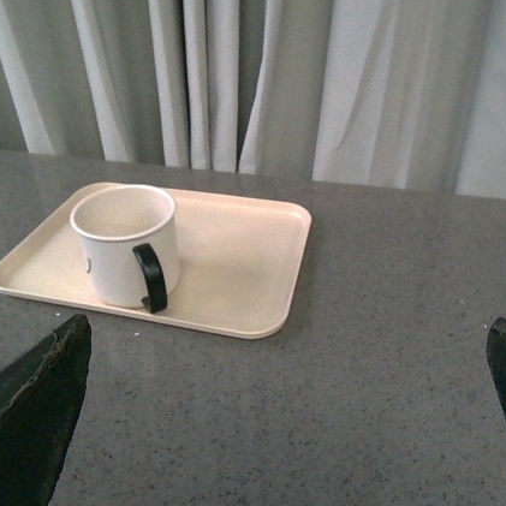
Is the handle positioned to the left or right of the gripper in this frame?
left
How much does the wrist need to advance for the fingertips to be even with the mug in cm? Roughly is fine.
34 cm
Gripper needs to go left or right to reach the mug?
left
